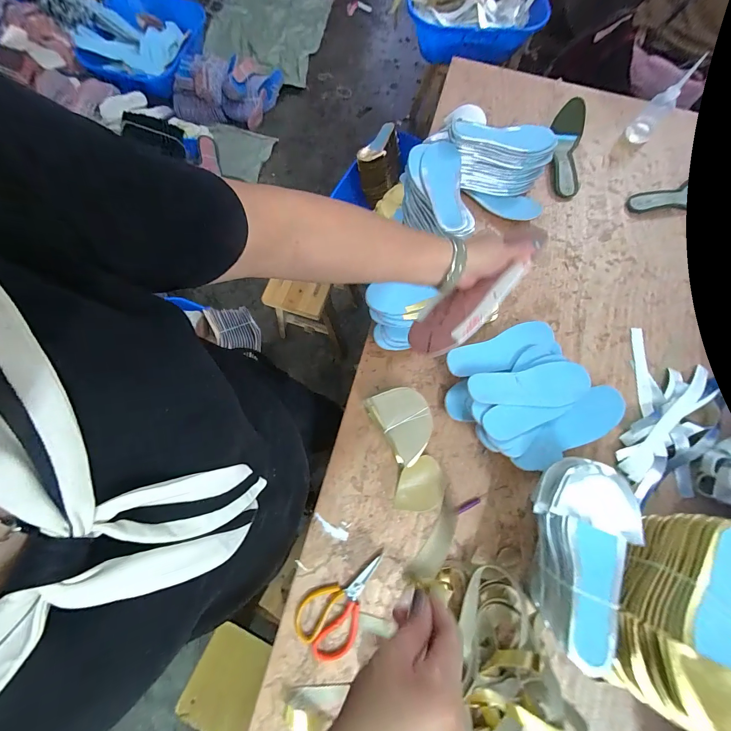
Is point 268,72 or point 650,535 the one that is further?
point 268,72

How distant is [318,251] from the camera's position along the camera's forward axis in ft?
1.174

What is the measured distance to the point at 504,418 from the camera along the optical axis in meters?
0.606

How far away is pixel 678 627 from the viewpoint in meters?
0.449

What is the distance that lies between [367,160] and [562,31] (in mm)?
998

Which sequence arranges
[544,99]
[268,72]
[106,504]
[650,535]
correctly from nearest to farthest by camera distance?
[106,504] < [650,535] < [544,99] < [268,72]

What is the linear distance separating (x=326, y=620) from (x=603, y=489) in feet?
1.668

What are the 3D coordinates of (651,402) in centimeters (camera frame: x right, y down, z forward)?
(59.6, 7.8, 69.4)

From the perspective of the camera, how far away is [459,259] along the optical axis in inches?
16.43

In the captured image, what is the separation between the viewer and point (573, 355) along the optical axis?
73.8cm

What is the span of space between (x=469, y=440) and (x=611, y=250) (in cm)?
60.1

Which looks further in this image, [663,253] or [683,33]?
[683,33]

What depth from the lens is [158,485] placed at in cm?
17.7

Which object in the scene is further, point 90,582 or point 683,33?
point 683,33

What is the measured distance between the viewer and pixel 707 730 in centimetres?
40.8

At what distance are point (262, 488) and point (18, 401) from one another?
0.595ft

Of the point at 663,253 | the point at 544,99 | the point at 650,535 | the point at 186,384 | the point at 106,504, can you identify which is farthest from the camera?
the point at 544,99

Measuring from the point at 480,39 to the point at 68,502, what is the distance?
5.875 feet

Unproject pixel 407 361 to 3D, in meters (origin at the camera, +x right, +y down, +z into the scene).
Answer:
(0.092, -0.008, 0.722)

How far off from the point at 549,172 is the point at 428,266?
0.689 meters

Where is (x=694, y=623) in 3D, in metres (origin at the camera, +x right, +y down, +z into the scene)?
(0.438, 0.344, 0.443)

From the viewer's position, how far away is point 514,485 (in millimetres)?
667

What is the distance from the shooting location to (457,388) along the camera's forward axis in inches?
27.59
